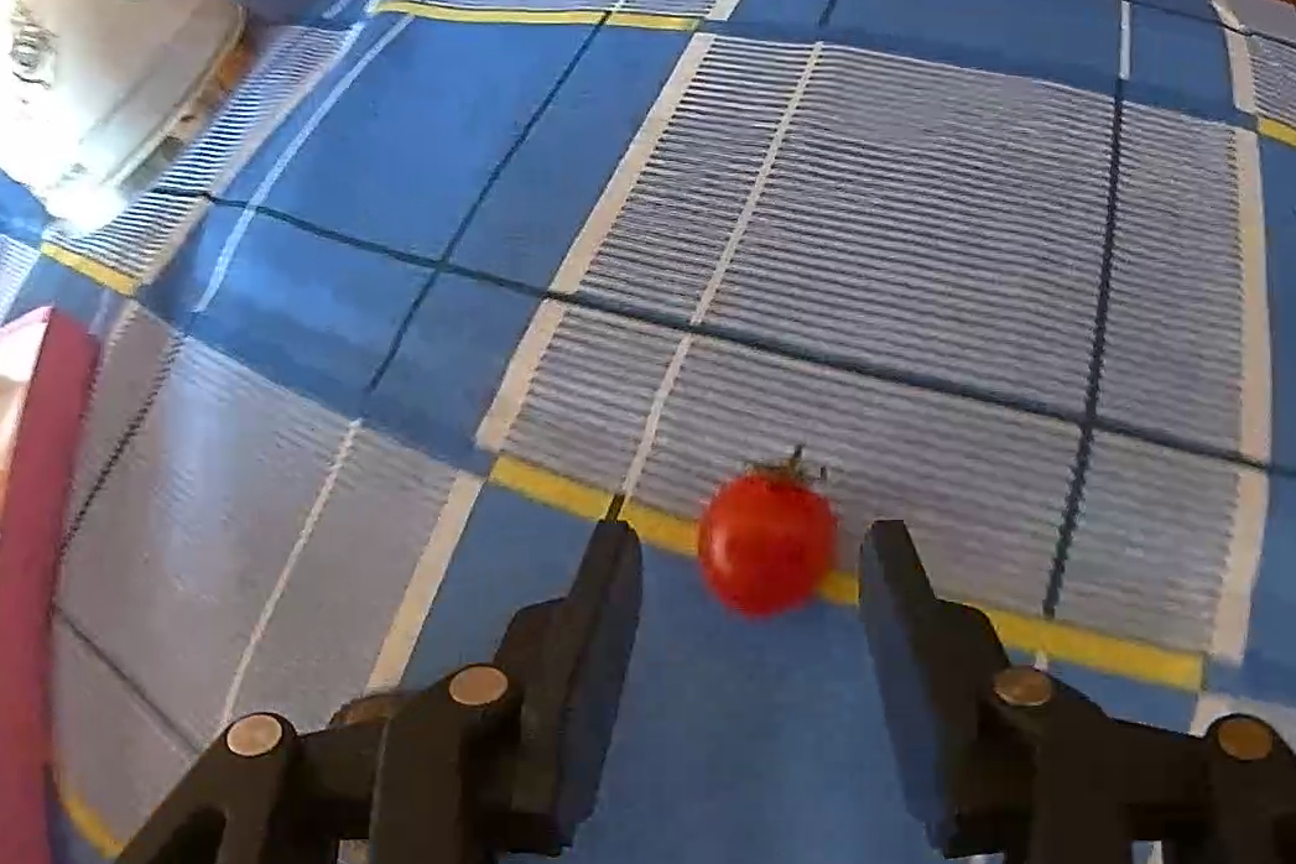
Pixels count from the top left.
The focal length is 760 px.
The tomato located at <768, 526> width, in millimeters? A rough figure will do.
Answer: 27 millimetres
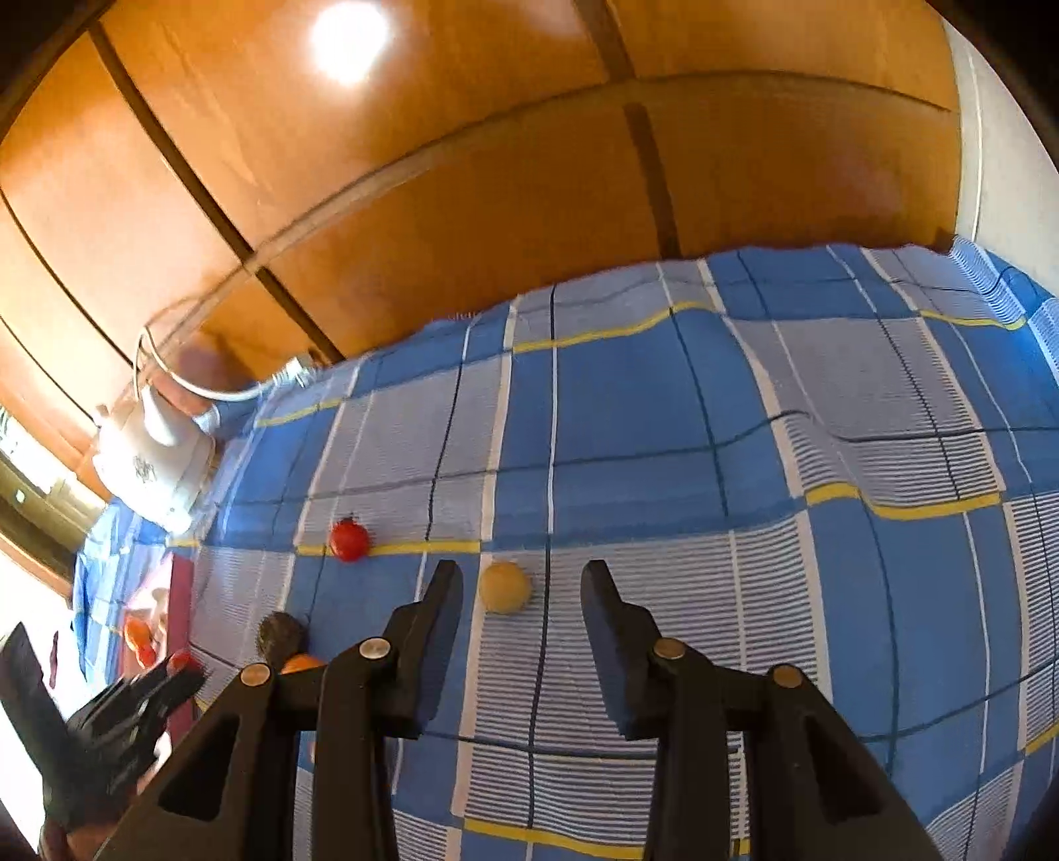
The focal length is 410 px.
The pale yellow fruit located at <505, 587> width, in millimeters? A rough figure will do.
Answer: 27 millimetres
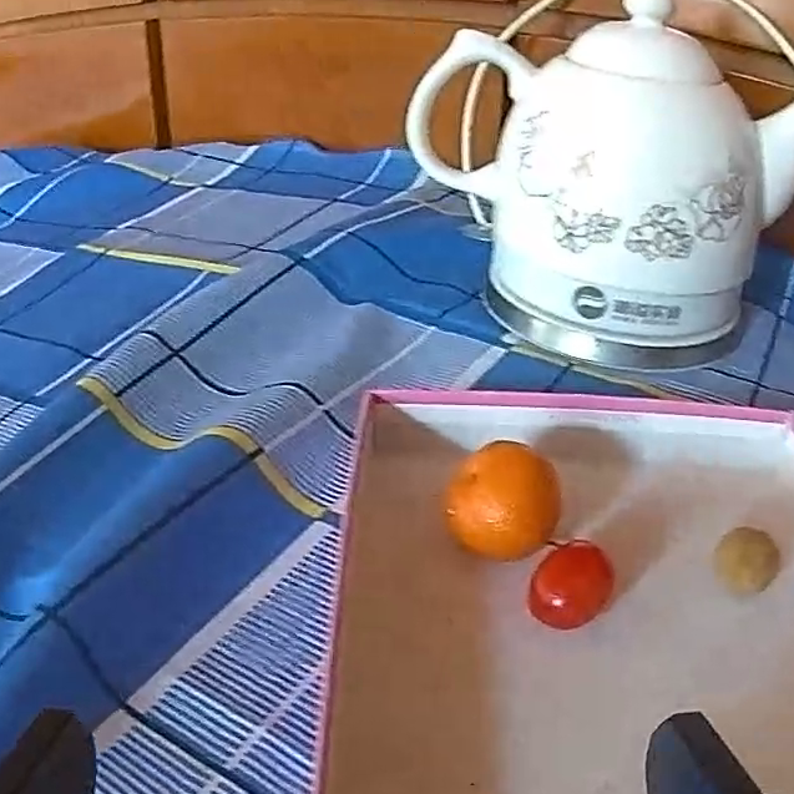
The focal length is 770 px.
The small red tomato located at <572, 582> width, in millimeters? A rough figure will do.
Answer: 31 millimetres
